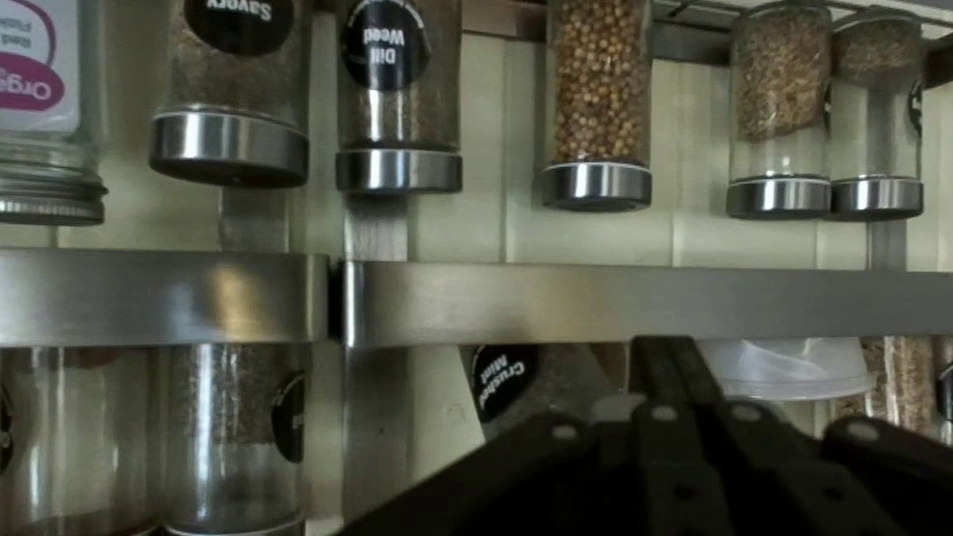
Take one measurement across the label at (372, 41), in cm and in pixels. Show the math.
Actual size ≈ 2.8 cm
Endpoints: (342, 41), (428, 41)
Size in pixels = 428 - 342 = 86 px
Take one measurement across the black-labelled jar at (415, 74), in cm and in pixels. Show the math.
Actual size ≈ 4.0 cm
Endpoints: (338, 75), (458, 74)
Size in pixels = √((458 - 338)² + (75 - 74)²) = 120 px
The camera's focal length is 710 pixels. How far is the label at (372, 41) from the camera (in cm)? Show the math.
Distance from the camera = focal length · actual size / size in pixels = 710 · 2.8 / 86 = 23.1 cm
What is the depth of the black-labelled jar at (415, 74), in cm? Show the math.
Distance from the camera = focal length · actual size / size in pixels = 710 · 4.0 / 120 = 23.7 cm
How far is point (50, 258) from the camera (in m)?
0.17
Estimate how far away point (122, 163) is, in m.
0.25
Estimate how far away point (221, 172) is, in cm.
21.3
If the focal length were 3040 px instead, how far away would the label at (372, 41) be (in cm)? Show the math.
Distance from the camera = focal length · actual size / size in pixels = 3040 · 2.8 / 86 = 99.0 cm
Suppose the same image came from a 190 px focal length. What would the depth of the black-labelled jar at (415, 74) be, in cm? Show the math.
Distance from the camera = focal length · actual size / size in pixels = 190 · 4.0 / 120 = 6.3 cm
